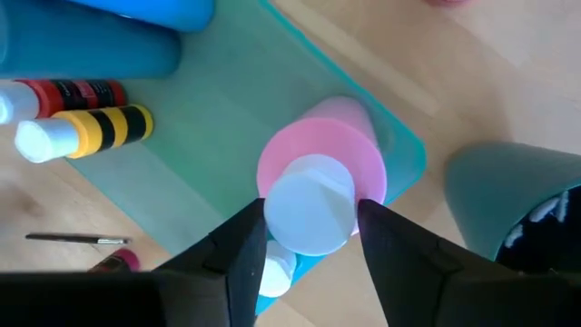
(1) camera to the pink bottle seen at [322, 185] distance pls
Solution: The camera sees the pink bottle seen at [322, 185] at a depth of 9.5cm.
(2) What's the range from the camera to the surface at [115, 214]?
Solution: The distance between the camera and the surface at [115, 214] comes out to 31.2cm.
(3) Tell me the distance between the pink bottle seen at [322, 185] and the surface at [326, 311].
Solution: The estimated distance from the surface at [326, 311] to the pink bottle seen at [322, 185] is 23.7cm.
